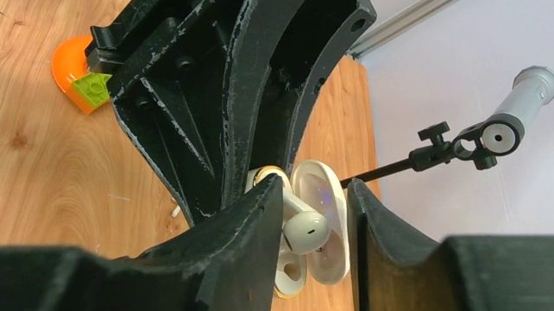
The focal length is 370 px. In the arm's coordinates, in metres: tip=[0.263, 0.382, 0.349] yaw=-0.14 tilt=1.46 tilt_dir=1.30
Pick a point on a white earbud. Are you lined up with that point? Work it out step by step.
White earbud: pixel (305, 230)
Where the gripper would land if lowered straight down: (65, 278)
Offset right in the image ~ 0.001 m
Offset up in the image ~ -0.017 m (as if seen from straight overhead; perspective puts the point's pixel above the landing spot)
Image right, in the arm's axes = (cos(yaw), sin(yaw)) = (cos(-0.14), sin(-0.14)) = (0.990, -0.140)
Image up, in the arm's axes = (-sin(yaw), cos(yaw)) = (0.140, 0.990)
Move = offset right * image right + offset up * image up = 0.001 * (0.990, -0.140) + (-0.017) * (0.140, 0.990) = (-0.001, -0.017) m
New position = tip + move = (0.263, 0.382) + (-0.001, -0.017) = (0.262, 0.365) m
Distance to move = sqrt((-0.001)**2 + (-0.017)**2) = 0.017 m
Lined up (within 0.02 m)? 0.017 < 0.02, so yes
